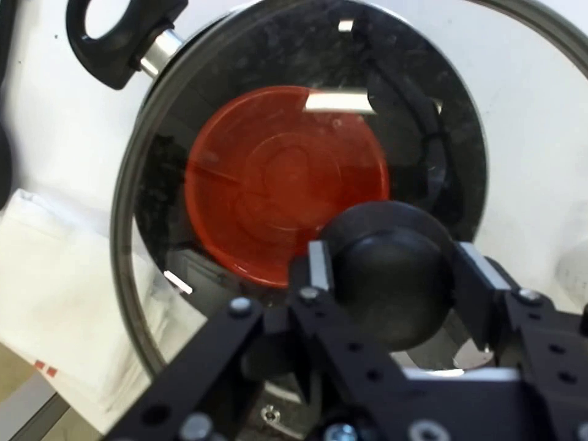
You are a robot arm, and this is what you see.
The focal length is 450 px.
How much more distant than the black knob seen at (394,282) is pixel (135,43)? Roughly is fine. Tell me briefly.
142 millimetres, approximately.
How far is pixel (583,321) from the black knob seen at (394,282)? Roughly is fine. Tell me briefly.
That's roughly 56 millimetres.
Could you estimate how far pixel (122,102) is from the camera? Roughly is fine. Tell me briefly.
Its depth is about 406 millimetres.
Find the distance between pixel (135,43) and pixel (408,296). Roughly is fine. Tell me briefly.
Around 246 millimetres.
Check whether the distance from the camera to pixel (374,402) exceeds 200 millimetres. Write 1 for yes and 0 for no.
0
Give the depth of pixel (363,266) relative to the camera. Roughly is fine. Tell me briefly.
153 millimetres from the camera.
